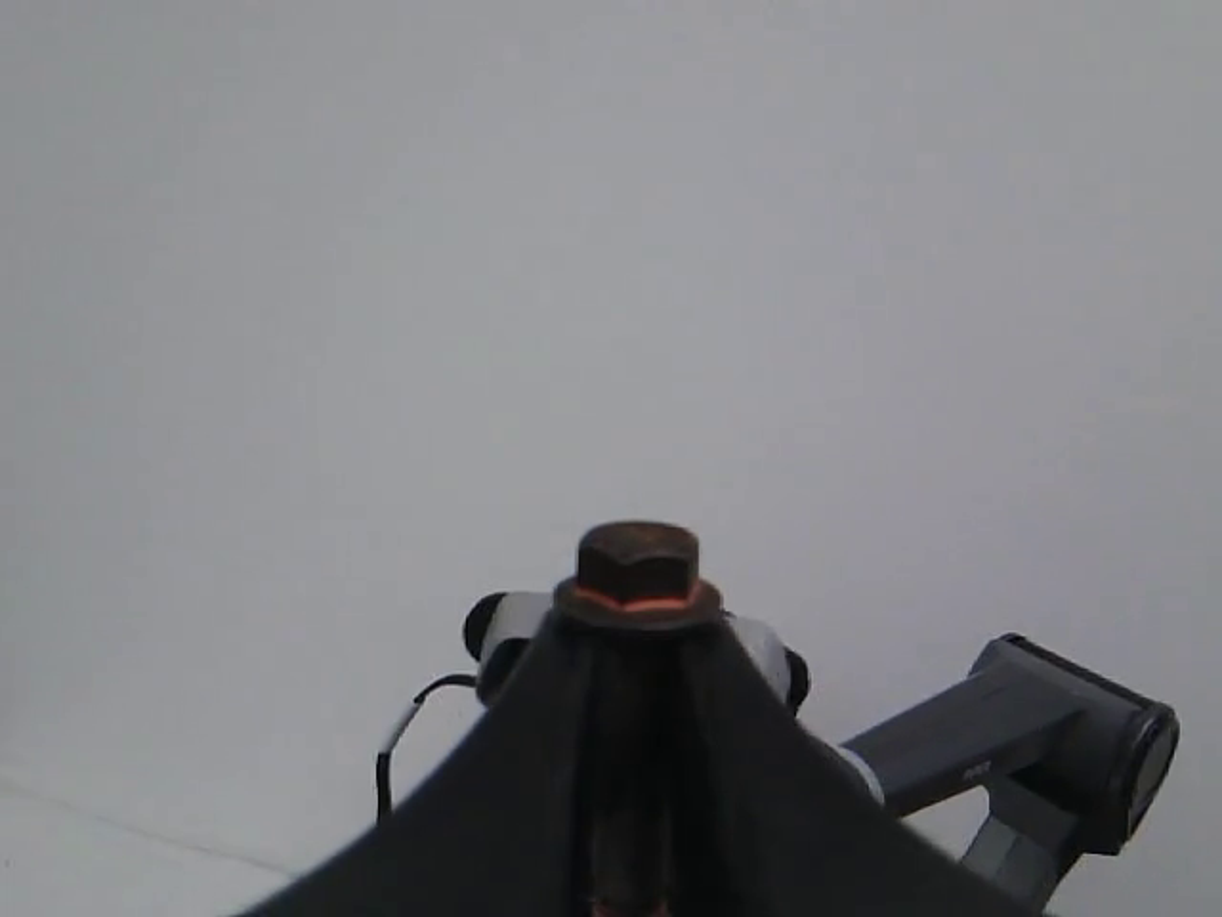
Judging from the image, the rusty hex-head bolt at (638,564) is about 0.5 in long.
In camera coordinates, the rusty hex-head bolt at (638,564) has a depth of 4.1 in.
